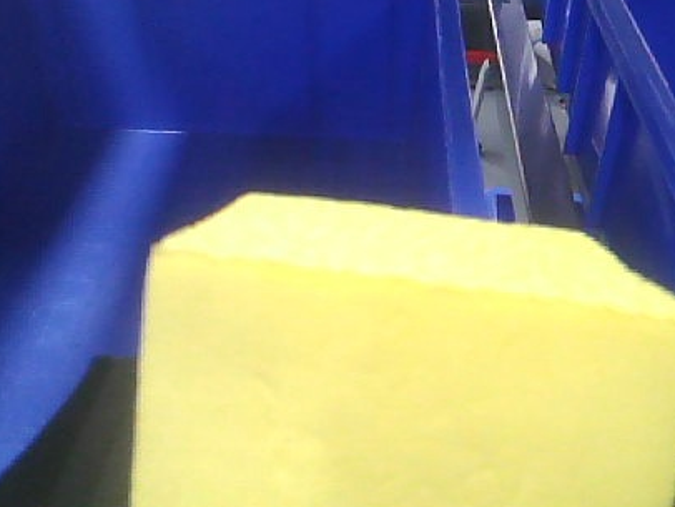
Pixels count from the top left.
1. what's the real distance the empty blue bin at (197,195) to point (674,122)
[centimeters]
Looks like 36.1 cm.
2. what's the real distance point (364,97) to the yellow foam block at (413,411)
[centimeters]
Looks like 61.7 cm.
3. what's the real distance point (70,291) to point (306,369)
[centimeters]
Looks like 51.5 cm.
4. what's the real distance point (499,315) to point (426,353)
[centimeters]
Looks like 0.8 cm.
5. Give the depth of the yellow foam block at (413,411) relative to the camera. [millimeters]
Roughly 78 mm from the viewpoint.
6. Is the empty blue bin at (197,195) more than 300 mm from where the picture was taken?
yes
